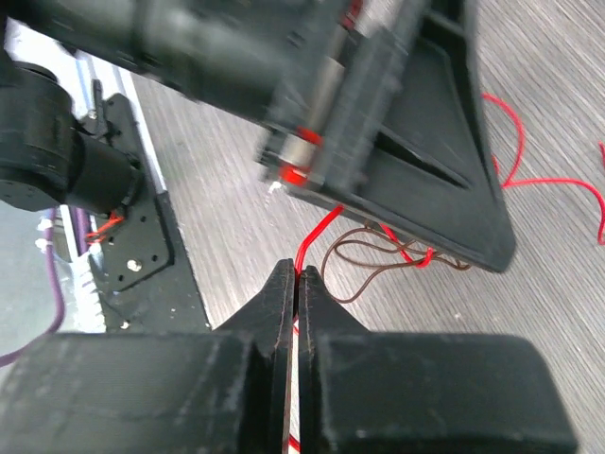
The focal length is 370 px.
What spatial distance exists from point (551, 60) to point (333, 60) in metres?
0.207

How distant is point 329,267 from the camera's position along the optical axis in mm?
275

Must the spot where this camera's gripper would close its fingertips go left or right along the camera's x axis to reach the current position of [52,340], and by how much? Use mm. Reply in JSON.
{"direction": "left", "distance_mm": 21}

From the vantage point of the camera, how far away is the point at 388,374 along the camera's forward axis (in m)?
0.032

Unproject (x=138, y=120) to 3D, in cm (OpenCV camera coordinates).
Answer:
(-16.8, -10.8, 37.4)

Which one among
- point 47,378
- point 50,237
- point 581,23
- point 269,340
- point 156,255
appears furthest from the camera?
point 50,237

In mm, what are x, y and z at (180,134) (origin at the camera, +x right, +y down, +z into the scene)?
(-118, -87, 351)

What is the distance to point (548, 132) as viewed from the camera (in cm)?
24.1

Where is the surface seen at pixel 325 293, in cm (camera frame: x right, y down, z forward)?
(0.6, 2.0, 10.8)

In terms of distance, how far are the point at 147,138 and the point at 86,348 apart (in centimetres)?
37.1

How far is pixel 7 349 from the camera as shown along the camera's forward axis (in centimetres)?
37.5

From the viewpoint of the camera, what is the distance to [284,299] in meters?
0.103

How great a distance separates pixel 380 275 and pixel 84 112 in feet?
1.181

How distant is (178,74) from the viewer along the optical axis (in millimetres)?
139

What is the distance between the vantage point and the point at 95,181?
0.988 feet

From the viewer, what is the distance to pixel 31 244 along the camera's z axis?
39.2 cm

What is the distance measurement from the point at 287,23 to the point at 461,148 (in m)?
0.075

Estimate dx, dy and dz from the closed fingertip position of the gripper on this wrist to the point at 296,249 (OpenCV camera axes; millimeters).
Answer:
(-3, -1, 138)

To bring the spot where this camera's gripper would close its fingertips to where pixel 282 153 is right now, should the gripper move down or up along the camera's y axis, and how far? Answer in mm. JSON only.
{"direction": "up", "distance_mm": 42}

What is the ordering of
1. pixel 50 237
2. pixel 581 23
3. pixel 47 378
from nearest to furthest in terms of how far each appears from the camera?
pixel 47 378 < pixel 581 23 < pixel 50 237

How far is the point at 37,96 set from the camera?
0.246 metres

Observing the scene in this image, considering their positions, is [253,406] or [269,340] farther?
[269,340]

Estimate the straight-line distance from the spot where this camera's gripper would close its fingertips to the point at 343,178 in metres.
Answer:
0.056

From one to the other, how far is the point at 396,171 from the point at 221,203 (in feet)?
0.728

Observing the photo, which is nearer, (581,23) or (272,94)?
(272,94)

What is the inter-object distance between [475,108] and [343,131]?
0.164ft

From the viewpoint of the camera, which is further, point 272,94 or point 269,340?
point 272,94
